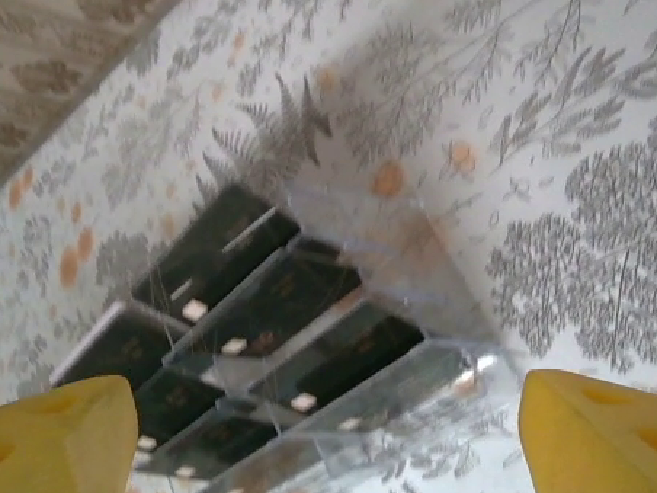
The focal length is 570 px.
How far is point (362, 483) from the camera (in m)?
0.297
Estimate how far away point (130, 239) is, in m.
0.483
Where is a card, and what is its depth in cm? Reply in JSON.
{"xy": [128, 343], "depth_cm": 27.2}
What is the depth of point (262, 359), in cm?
26.2
